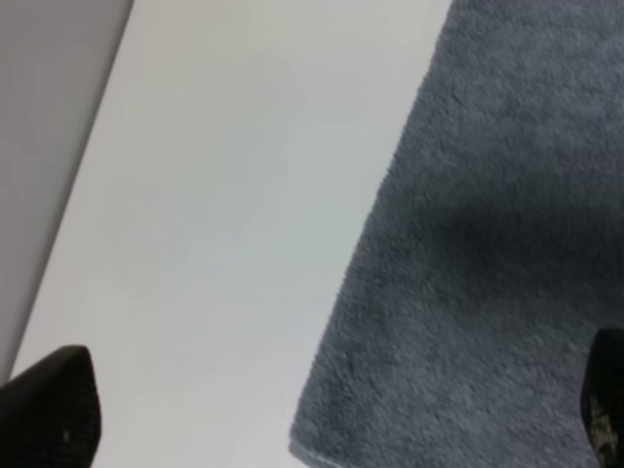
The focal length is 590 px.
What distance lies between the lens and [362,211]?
265 millimetres

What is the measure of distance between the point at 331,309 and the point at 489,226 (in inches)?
3.03

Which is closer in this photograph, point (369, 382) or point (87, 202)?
point (369, 382)

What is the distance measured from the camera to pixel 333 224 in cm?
27.2

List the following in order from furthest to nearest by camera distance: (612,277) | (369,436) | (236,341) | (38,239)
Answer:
(38,239) > (236,341) > (369,436) > (612,277)

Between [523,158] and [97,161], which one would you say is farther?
[97,161]

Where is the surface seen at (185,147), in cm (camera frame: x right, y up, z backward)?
(-6.8, 4.5, -32.1)

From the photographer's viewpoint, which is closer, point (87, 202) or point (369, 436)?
point (369, 436)

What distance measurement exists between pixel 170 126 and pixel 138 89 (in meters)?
0.036

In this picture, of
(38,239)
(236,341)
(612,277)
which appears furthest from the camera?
(38,239)

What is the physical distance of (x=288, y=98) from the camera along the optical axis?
0.960 ft

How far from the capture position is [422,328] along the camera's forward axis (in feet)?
0.787

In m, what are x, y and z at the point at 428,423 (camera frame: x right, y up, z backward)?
(0.046, -0.075, -0.233)

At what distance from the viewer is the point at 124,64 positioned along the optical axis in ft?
1.155

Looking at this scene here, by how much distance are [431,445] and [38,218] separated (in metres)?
0.250

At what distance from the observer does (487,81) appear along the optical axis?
0.798 feet

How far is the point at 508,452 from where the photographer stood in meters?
0.216

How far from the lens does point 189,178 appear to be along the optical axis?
0.316m

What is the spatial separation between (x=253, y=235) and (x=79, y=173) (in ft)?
0.425

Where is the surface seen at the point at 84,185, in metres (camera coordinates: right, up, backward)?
(-0.135, 0.027, -0.355)

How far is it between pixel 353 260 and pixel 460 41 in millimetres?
103

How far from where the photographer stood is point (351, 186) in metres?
0.270

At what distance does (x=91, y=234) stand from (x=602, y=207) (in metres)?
0.266
